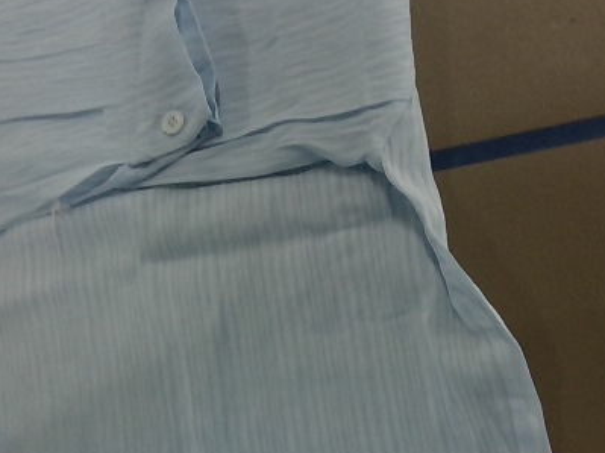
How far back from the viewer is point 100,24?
38.4cm

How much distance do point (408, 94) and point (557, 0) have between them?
0.082 metres

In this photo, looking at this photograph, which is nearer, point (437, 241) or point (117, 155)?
point (437, 241)

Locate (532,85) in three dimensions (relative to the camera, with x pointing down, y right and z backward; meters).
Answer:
(-0.065, 0.106, -0.320)

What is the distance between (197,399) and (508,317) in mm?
151

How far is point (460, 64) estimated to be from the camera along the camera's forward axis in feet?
1.085

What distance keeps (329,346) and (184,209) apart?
0.331 feet

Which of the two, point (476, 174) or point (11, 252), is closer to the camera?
point (476, 174)

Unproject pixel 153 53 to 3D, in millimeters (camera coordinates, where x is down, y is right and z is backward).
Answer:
(-92, -79, -373)

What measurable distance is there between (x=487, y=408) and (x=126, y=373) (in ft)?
0.572

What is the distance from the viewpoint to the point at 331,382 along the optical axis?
0.323m

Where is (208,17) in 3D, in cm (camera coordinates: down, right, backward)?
(-11.0, -4.9, -36.7)

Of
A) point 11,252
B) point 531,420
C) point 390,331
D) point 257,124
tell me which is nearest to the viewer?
point 531,420

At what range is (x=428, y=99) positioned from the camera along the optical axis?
333 mm

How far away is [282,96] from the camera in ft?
1.135

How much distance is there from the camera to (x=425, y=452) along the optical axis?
30.8 cm

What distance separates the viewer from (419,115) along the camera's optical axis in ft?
1.066

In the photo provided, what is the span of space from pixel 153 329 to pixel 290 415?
0.081 m

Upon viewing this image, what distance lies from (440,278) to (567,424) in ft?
0.267

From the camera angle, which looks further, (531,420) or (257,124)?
(257,124)

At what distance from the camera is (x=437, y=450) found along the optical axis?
30.6 cm

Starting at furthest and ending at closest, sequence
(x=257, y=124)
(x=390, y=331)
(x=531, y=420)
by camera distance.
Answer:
(x=257, y=124)
(x=390, y=331)
(x=531, y=420)

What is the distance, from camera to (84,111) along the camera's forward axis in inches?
14.89
